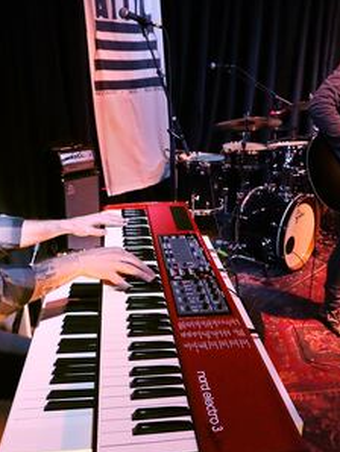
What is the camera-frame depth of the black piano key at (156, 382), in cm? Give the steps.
Edges: (129, 383), (182, 379)
Real size parallel to the image plane ~ 13.4 cm
Apparent size = sqrt((182 - 129)**2 + (383 - 379)**2) = 53 px
Focal length ~ 430 px
Depth = focal length * real size / apparent size = 430 * 13.4 / 53 = 108.7 cm
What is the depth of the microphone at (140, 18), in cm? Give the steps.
Edges: (119, 13), (162, 28)
Real size parallel to the image plane ~ 33.1 cm
Apparent size = sqrt((162 - 119)**2 + (28 - 13)**2) = 46 px
Depth = focal length * real size / apparent size = 430 * 33.1 / 46 = 309.4 cm
